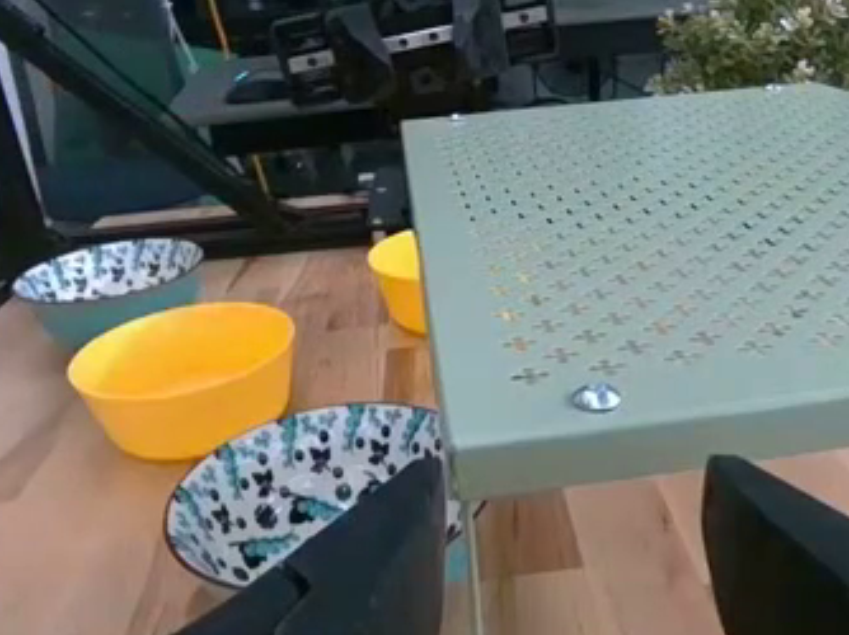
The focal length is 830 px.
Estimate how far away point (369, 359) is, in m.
0.526
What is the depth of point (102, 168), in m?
0.890
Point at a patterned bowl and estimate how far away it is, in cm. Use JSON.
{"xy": [278, 483], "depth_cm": 34.8}
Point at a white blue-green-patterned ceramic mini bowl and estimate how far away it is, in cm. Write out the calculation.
Location: (97, 300)
Edge pixels: (38, 314), (201, 250)
Apparent size = √((201 - 38)² + (314 - 250)²) = 175 px
True size ≈ 11.2 cm
Depth = focal length × true size / apparent size = 830 × 11.2 / 175 = 53.1 cm
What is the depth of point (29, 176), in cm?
70.2
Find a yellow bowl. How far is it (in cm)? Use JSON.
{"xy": [222, 346], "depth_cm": 50.1}
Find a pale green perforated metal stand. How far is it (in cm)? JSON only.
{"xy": [837, 273], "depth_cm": 20.8}
